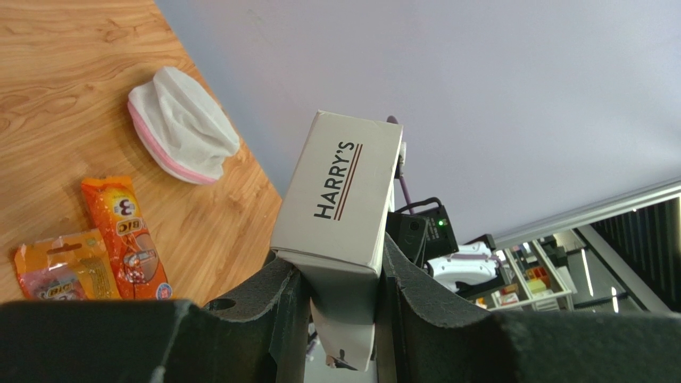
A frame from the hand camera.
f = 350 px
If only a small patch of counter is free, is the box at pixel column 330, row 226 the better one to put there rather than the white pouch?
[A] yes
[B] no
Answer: [A]
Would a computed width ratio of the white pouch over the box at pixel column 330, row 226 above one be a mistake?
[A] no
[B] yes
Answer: [A]
